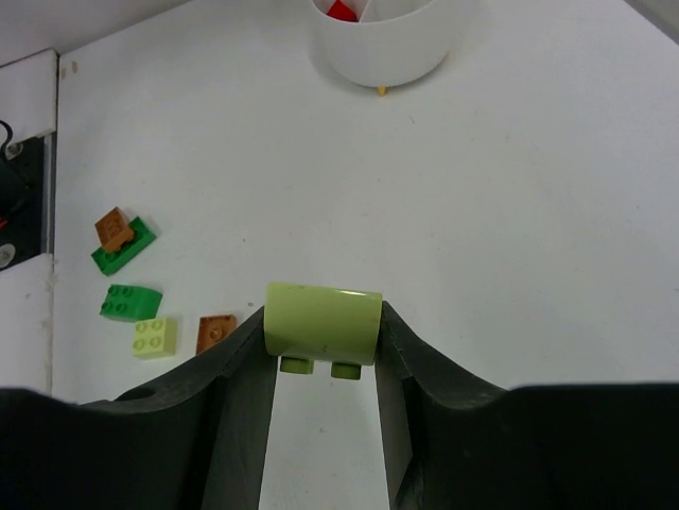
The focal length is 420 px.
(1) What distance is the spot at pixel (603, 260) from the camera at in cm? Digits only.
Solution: 33.8
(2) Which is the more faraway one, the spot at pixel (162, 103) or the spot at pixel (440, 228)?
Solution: spot at pixel (162, 103)
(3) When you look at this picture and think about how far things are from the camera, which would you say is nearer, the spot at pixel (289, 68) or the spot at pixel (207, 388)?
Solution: spot at pixel (207, 388)
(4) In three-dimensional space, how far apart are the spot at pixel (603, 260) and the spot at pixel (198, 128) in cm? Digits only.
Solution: 45.2
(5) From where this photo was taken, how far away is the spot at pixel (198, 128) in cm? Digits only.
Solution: 50.8
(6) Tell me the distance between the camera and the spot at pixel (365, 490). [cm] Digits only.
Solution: 30.1
